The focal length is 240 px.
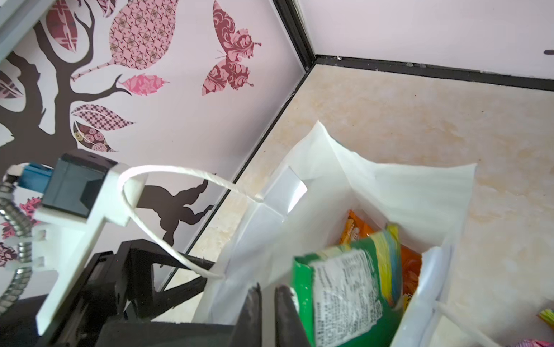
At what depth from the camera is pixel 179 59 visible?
0.46m

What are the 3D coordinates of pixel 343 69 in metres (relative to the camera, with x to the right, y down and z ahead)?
(0.160, -0.237, 0.581)

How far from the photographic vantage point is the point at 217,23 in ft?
1.58

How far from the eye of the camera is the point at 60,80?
0.35 meters

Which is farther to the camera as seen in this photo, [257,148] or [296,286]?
[257,148]

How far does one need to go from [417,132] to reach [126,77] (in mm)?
524

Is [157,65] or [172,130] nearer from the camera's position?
[157,65]

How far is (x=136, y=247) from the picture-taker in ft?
0.67

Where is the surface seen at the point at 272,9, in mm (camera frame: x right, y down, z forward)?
(-11, -370, 562)

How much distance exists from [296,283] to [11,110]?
45.3cm

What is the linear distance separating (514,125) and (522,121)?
11 millimetres

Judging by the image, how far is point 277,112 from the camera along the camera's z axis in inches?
27.29

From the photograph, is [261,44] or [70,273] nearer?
[70,273]

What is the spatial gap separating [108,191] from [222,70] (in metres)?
0.46

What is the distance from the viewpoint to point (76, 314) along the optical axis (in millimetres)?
141

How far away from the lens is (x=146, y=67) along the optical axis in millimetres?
425

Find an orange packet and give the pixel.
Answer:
(356, 230)

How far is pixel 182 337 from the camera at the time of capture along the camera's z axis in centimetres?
13.8
